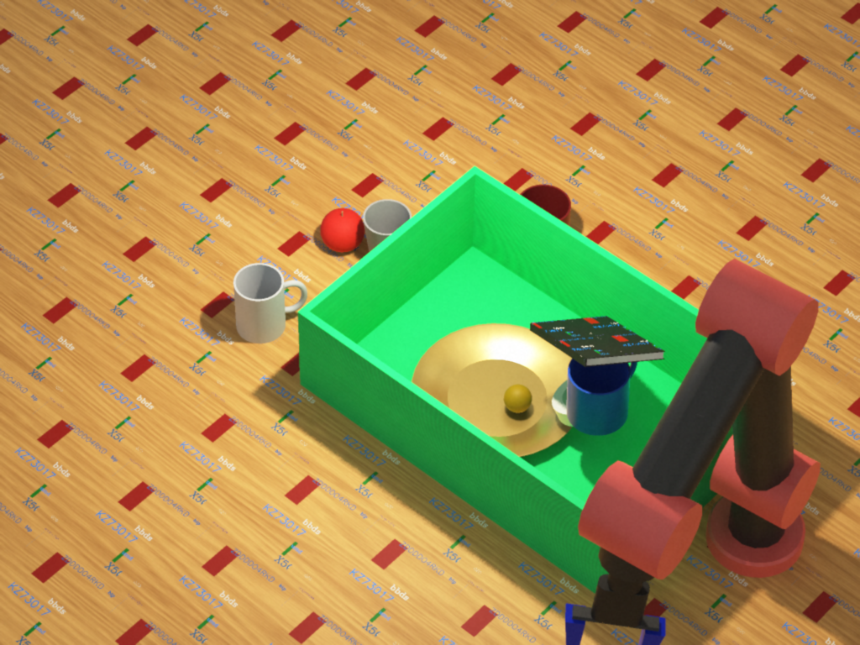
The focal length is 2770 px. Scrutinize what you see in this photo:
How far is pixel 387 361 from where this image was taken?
423.8 cm

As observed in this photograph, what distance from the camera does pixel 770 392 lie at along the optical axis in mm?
3606

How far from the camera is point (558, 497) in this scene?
12.720 ft

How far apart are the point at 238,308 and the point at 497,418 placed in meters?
0.43

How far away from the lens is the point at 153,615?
154.85 inches

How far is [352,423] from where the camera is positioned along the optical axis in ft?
13.66

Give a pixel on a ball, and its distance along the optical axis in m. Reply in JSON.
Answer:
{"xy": [517, 398], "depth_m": 4.140}

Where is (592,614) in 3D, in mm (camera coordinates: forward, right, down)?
(3587, 211, 378)

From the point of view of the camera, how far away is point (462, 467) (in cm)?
401.6

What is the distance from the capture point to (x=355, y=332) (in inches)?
166.70

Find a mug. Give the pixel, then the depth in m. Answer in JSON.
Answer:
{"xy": [598, 396], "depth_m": 3.968}

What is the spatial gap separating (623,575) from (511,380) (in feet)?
2.50

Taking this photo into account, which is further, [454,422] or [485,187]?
[485,187]

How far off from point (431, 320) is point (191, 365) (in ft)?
1.24

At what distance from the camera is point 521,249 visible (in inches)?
169.45

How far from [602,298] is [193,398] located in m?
0.64

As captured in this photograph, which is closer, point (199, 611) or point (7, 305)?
point (199, 611)

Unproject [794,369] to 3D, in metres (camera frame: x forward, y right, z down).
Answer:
(4.242, 0.560, 0.071)
